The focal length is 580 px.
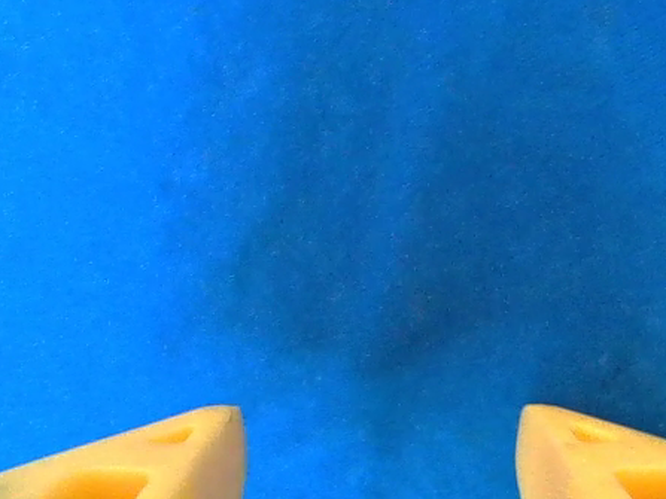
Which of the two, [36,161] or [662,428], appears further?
[36,161]

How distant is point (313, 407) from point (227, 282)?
0.095 feet

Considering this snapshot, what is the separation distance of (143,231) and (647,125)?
93mm

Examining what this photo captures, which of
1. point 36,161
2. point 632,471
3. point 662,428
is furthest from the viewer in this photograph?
point 36,161

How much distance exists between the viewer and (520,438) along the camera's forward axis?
9.0cm

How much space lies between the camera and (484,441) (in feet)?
0.337

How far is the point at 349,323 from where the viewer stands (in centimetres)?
10.7

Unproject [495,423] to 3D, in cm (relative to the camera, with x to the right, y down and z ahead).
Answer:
(2.8, 3.0, 10.1)

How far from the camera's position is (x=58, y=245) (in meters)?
0.127

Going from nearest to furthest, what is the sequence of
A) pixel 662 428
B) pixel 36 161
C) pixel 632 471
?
pixel 632 471
pixel 662 428
pixel 36 161

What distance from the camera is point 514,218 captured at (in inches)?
3.66

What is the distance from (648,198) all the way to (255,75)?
2.72 inches

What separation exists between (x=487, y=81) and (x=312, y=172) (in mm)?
34

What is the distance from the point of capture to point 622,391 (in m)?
0.093

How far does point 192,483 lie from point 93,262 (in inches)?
2.59

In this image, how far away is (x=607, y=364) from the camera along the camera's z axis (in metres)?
0.092

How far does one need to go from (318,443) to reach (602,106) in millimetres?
79

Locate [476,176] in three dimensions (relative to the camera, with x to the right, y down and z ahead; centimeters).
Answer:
(2.4, -1.2, 9.4)

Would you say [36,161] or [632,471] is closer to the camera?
[632,471]

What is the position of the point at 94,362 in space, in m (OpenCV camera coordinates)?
(-0.051, 0.024, 0.131)

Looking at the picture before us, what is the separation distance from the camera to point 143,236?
0.391 ft

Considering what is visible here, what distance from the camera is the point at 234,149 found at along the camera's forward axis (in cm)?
10.8

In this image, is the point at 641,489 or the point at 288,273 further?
the point at 288,273
